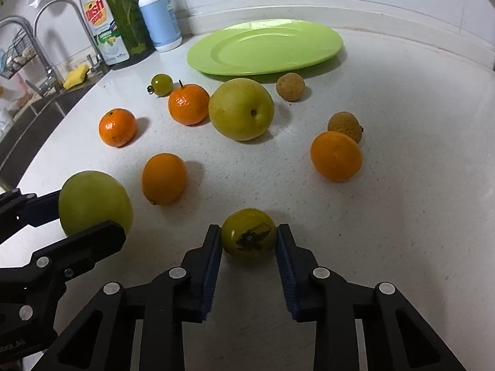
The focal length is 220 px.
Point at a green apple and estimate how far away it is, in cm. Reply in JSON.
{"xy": [240, 106], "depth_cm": 15.3}
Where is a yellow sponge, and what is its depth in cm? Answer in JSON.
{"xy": [76, 77], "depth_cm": 46.5}
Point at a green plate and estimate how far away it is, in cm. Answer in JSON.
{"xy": [258, 47], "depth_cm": 29.8}
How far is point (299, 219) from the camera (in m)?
0.136
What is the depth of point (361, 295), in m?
0.063
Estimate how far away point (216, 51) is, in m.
0.306
